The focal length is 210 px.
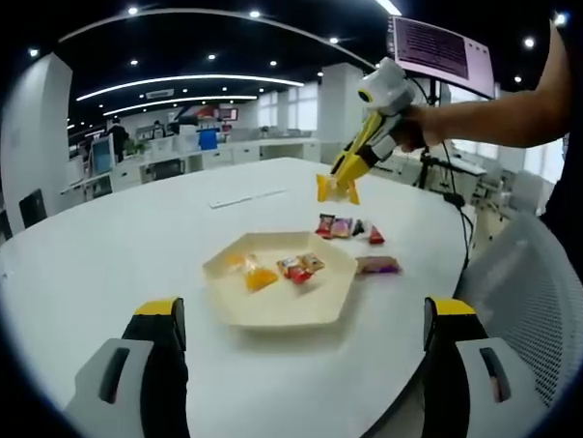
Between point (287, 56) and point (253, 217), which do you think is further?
point (287, 56)

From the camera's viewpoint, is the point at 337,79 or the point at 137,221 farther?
the point at 337,79

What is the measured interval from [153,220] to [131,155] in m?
5.20

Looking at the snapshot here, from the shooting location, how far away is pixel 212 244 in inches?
15.29

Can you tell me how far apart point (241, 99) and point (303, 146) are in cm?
401.0

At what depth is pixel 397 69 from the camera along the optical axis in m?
0.20

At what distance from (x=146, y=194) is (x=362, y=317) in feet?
2.92

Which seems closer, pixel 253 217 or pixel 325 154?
pixel 253 217

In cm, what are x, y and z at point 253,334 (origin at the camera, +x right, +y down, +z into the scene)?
(-4.6, 13.4, 20.9)

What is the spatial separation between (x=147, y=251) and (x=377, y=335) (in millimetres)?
436

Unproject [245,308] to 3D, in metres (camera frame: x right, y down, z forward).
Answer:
(-0.059, 0.114, 0.238)

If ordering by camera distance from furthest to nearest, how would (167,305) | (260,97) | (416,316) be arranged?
(260,97) → (416,316) → (167,305)

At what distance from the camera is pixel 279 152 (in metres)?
3.41

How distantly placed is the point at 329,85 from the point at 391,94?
175.44 inches

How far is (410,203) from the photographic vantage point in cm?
59.5

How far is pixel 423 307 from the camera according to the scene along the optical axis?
0.737 feet

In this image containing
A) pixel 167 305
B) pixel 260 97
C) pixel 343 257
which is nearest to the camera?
pixel 167 305

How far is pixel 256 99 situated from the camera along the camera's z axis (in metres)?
5.57

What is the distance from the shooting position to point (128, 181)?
1663 millimetres

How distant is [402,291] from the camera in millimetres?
260

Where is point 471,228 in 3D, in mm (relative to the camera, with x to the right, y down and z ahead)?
(516, 31, 416)

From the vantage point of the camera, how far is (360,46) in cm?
272.6

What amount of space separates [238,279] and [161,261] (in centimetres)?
17.0
